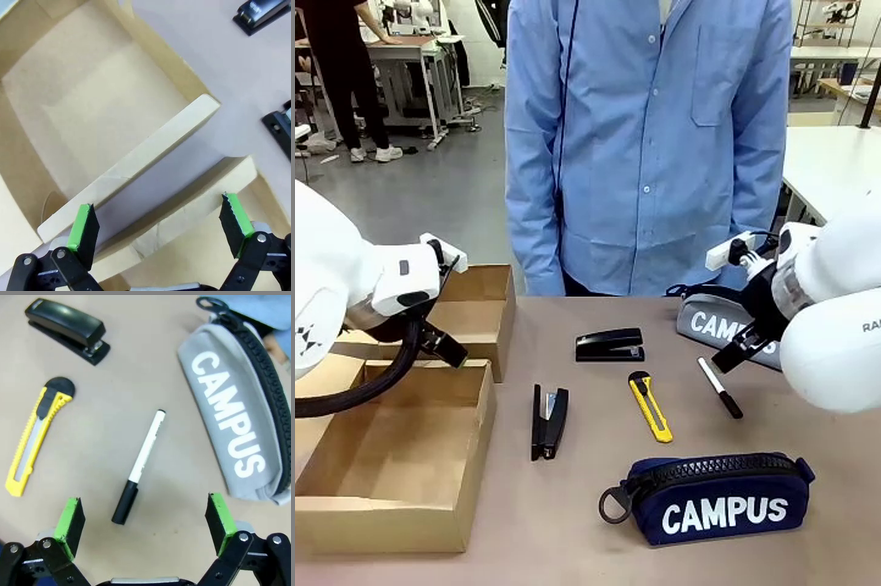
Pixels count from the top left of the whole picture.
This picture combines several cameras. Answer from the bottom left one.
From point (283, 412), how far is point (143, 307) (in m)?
0.227

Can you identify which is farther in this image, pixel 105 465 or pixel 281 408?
pixel 105 465

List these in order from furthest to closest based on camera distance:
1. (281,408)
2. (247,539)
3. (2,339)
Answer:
(2,339), (281,408), (247,539)

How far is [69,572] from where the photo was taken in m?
0.073

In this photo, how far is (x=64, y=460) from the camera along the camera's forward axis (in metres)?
0.235

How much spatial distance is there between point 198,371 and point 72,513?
8.22 inches

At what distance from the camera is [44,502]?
0.739 ft

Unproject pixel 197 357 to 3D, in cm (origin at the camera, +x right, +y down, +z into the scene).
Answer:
(6.2, -9.7, 24.4)

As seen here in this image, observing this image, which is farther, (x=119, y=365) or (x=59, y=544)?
(x=119, y=365)

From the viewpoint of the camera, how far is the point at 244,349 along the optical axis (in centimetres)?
19.0

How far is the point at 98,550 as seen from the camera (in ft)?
0.754

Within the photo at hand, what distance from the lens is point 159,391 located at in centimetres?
26.2

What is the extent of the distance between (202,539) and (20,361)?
0.321 m

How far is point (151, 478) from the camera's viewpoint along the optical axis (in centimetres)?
24.9

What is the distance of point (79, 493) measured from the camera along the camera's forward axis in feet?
0.767

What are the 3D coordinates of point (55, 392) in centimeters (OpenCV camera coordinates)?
(-9.9, -5.4, 22.9)

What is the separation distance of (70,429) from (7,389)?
0.321 feet
